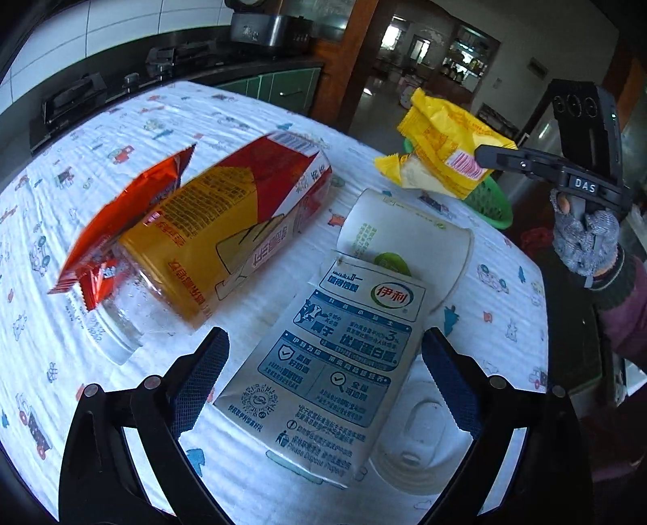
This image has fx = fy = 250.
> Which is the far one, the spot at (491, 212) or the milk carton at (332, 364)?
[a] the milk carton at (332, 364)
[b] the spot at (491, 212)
[b] the spot at (491, 212)
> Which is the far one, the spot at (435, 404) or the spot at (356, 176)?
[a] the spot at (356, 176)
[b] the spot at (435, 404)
[a] the spot at (356, 176)
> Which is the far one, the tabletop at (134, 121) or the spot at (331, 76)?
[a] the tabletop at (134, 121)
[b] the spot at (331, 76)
[b] the spot at (331, 76)
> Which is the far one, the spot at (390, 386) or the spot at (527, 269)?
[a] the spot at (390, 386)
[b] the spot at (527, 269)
[b] the spot at (527, 269)
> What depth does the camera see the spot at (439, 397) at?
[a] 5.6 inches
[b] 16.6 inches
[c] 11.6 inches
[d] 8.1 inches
[a] 5.6 inches
